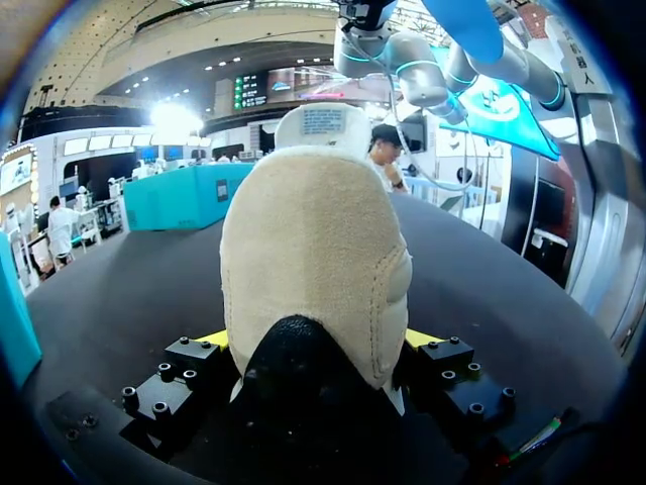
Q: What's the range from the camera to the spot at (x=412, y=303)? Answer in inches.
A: around 7 inches
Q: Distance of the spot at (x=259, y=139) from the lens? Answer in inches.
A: around 224 inches
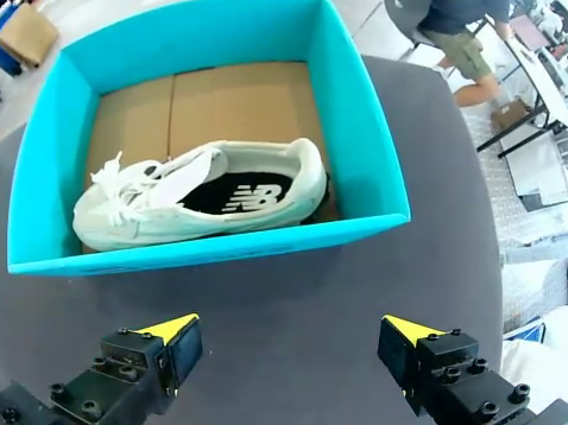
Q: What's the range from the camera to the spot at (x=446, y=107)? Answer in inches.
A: around 15 inches
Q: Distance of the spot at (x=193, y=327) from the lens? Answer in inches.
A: around 4 inches
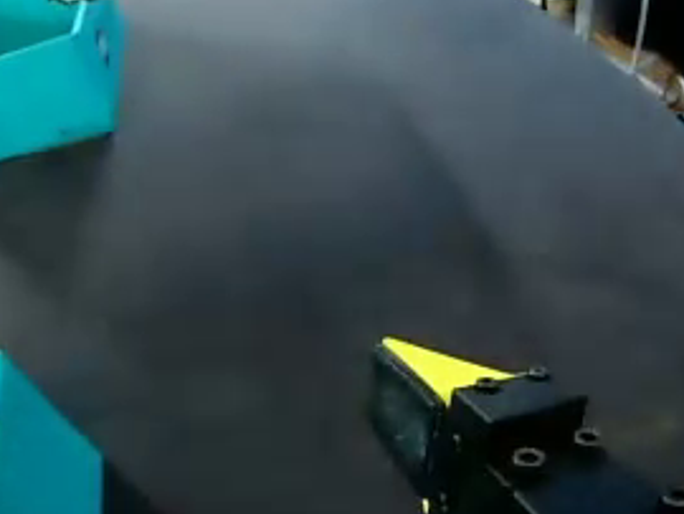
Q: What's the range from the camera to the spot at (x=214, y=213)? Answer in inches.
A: around 20 inches
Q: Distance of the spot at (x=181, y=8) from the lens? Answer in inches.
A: around 33 inches
